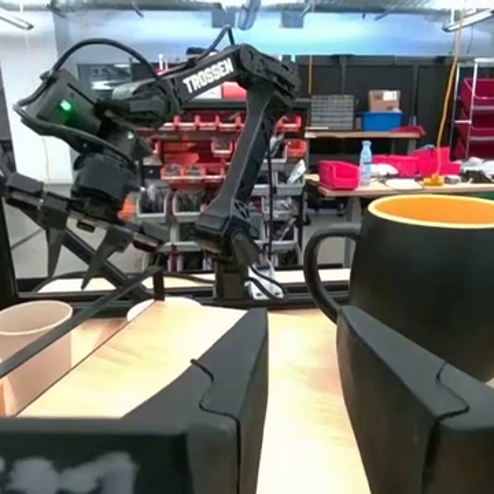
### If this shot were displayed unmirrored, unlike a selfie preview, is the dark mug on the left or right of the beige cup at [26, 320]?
Right.

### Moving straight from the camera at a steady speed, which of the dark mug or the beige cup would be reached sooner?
The dark mug.

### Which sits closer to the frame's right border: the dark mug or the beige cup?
The dark mug.

